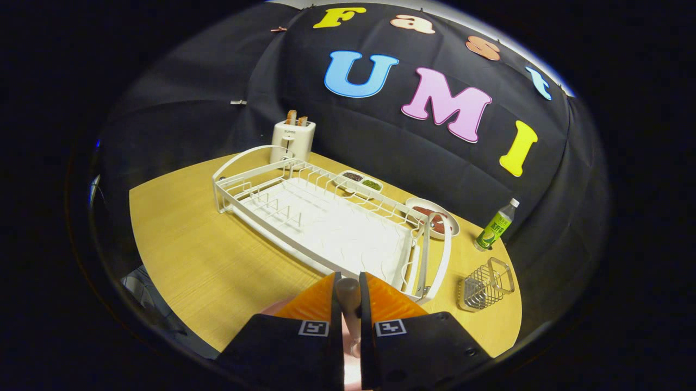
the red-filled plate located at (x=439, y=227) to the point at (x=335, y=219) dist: 31.4 centimeters
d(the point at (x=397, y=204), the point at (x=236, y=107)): 94.9 centimeters
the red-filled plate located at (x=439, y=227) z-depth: 48.0 centimeters
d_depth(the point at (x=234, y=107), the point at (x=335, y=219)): 25.5 centimeters
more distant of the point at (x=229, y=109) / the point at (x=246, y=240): The point at (x=229, y=109)
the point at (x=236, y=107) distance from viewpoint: 65.1 centimeters
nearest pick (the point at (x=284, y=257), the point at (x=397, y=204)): The point at (x=284, y=257)
